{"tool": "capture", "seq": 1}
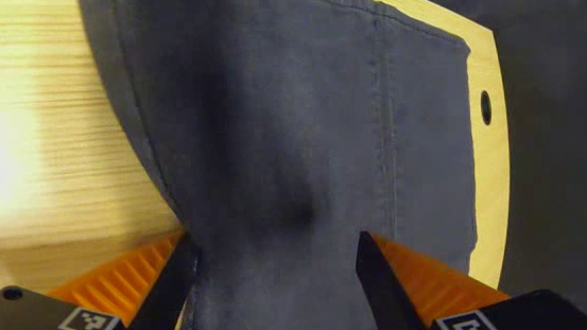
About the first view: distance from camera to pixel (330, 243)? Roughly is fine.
About 245 mm

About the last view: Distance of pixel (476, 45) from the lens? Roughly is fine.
About 493 mm

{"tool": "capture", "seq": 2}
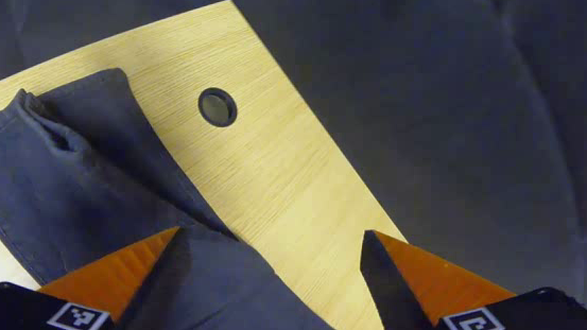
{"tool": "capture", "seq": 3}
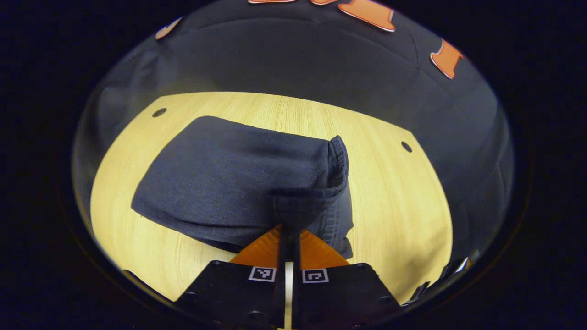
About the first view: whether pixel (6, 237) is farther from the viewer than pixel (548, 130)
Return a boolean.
False

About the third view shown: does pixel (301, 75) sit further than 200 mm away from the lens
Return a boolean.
True

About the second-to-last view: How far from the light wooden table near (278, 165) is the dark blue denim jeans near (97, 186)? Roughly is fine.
About 252 mm

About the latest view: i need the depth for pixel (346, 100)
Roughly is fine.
About 449 mm

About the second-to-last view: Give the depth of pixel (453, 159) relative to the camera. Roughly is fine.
About 388 mm

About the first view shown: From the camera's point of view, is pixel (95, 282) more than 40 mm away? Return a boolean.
True

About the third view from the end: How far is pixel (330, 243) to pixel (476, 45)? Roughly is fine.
About 481 mm

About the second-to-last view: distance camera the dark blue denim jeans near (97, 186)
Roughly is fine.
About 290 mm

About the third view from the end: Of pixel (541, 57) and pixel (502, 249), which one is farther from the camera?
Pixel (502, 249)

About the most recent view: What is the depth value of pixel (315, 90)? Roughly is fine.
About 424 mm

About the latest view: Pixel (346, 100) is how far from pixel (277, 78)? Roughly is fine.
About 257 mm

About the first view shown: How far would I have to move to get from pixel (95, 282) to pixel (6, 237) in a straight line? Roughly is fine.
About 74 mm

